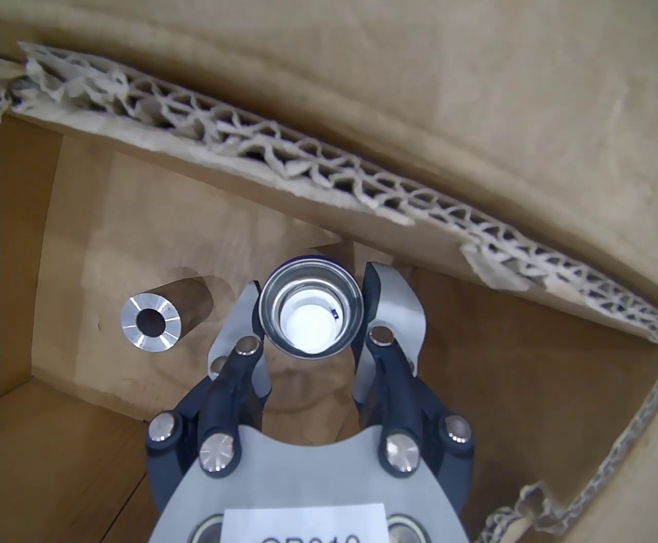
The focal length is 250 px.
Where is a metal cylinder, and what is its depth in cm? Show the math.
Pixel: (156, 317)
Edge pixels: (158, 286), (177, 342)
Apparent span = sqrt((177 - 158)^2 + (342 - 286)^2) = 59 px
Physical span: about 3.6 cm
Depth = focal length * physical span / apparent span = 250 * 3.6 / 59 = 15.3 cm
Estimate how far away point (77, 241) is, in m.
0.188
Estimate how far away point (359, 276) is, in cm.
19.4
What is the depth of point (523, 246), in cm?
4.2
